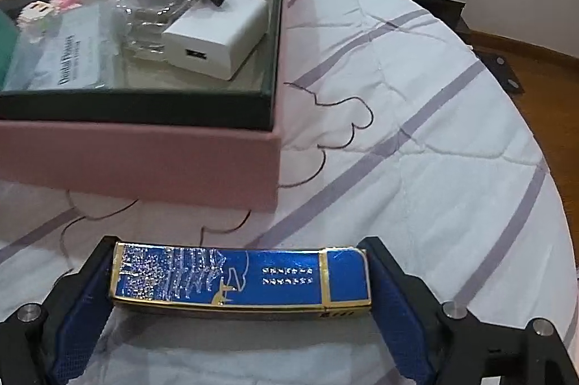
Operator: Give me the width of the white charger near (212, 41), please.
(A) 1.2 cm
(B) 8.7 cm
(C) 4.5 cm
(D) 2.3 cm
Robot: (C)
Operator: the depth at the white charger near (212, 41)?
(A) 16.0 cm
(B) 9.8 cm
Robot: (A)
